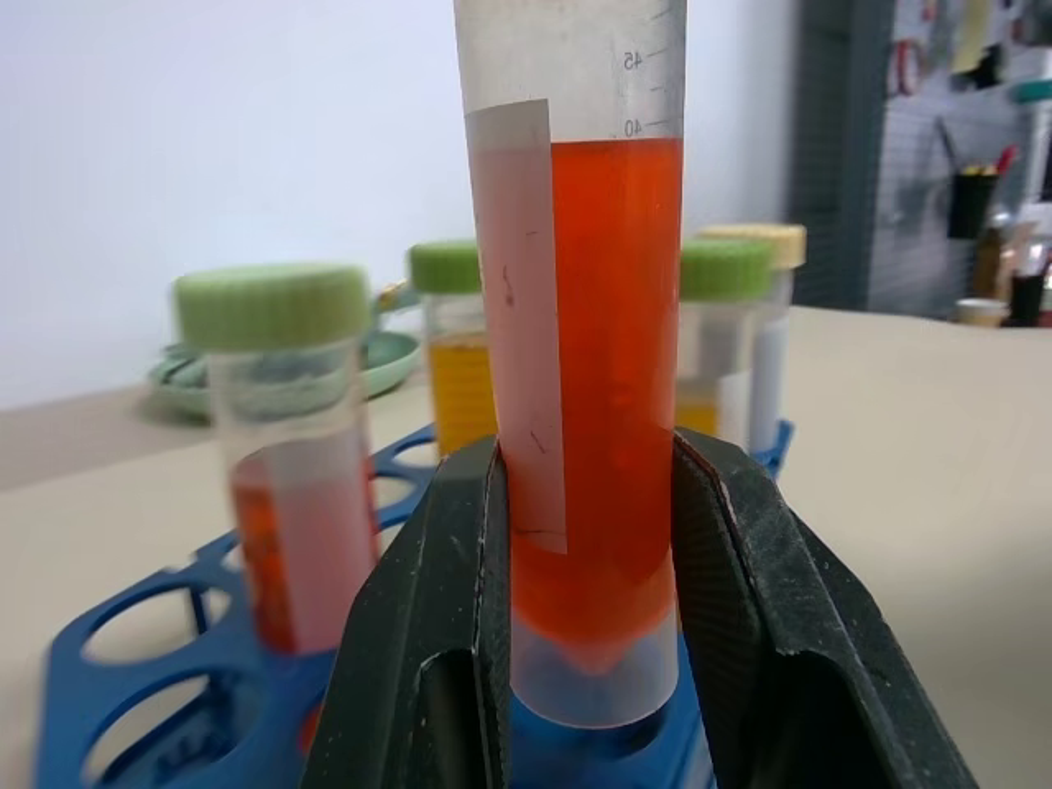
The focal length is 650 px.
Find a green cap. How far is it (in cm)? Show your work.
Location: (290, 304)
Endpoints: (179, 316), (366, 299)
Apparent size = sqrt((366 - 179)^2 + (316 - 299)^2) = 188 px
Real size ≈ 3.2 cm
Distance from the camera = focal length * real size / apparent size = 650 * 3.2 / 188 = 11.1 cm
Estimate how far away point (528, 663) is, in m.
0.101
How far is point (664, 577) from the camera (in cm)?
9.6
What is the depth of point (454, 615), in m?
0.061
